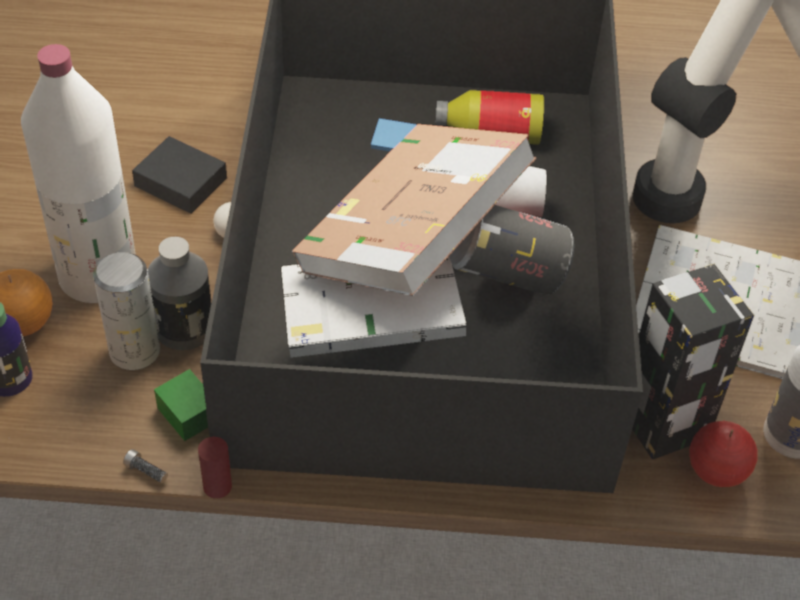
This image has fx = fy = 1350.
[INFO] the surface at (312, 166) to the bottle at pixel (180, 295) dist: 32 centimetres
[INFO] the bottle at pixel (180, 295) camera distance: 138 centimetres
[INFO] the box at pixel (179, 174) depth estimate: 158 centimetres
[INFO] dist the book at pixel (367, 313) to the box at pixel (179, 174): 37 centimetres
